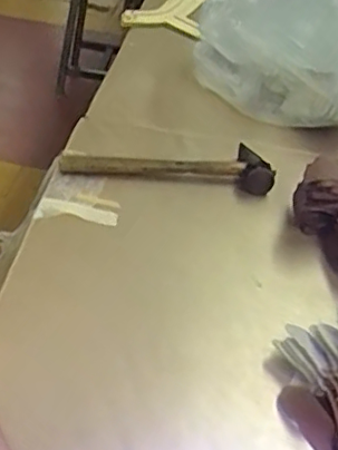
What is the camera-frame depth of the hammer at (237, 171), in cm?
76.9
